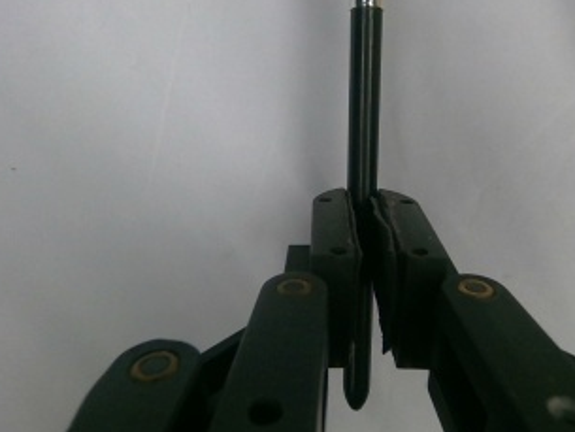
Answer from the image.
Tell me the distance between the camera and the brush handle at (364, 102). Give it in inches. 3.3
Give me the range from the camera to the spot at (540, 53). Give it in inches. 4.5
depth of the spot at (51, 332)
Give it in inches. 5.1
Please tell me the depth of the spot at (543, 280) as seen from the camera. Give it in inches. 5.0
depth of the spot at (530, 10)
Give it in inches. 4.4
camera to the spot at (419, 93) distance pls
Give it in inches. 4.6
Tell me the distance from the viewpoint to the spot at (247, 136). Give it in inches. 4.7
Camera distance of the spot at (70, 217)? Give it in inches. 4.9
